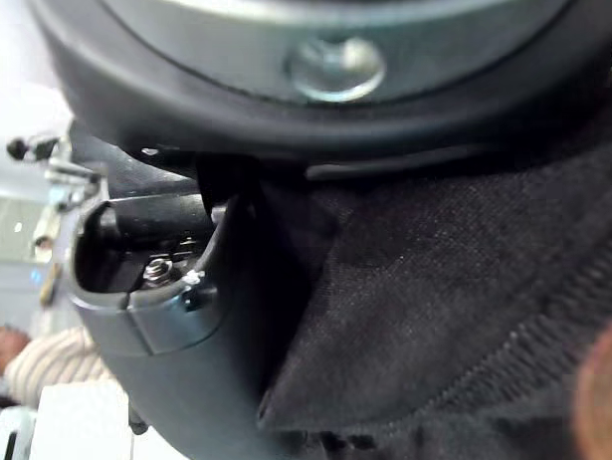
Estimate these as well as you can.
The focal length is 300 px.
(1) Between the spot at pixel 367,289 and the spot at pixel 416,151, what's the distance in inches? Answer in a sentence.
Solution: I'd say 1.2 inches.
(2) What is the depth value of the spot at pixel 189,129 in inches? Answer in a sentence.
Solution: It's roughly 2.2 inches from the lens.
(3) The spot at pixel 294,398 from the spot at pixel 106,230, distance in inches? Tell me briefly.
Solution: 2.3 inches or so.
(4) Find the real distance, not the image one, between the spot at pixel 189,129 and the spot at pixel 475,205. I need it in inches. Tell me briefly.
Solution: 2.2 inches or so.
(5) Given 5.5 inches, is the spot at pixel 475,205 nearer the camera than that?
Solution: Yes.
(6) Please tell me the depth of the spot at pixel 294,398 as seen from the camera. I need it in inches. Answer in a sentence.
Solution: I'd say 2.8 inches.
